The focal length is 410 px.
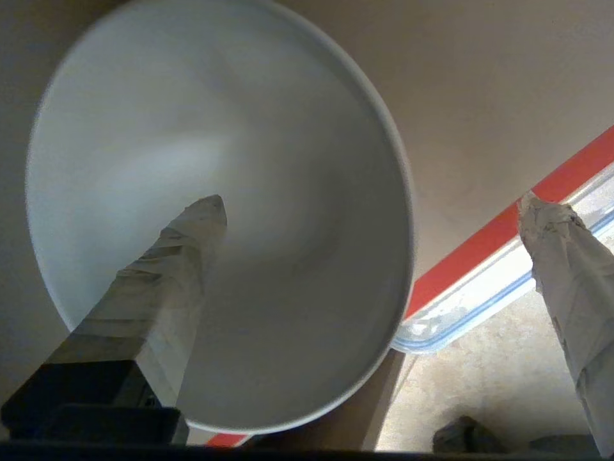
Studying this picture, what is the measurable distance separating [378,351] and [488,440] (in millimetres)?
662

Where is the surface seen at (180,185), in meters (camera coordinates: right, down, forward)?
(-0.046, -0.017, 0.158)

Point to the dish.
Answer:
(219, 191)

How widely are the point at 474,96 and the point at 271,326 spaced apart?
10.6cm

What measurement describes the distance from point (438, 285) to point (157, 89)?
116 mm

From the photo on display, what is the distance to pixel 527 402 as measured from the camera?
62.4cm

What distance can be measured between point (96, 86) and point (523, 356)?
26.59 inches

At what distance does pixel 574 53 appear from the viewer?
0.415 feet

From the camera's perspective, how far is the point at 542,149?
0.13 metres

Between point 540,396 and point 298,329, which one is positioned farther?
point 540,396

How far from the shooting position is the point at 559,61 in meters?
0.13

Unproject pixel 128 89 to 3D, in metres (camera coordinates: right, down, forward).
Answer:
(-0.054, -0.042, 0.130)

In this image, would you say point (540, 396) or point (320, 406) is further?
point (540, 396)

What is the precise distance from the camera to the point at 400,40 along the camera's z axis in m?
0.15

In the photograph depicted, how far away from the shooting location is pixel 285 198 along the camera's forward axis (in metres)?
0.16

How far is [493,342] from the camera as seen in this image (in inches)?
24.91

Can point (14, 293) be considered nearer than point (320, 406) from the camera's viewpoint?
No

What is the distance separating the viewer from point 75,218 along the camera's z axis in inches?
5.51
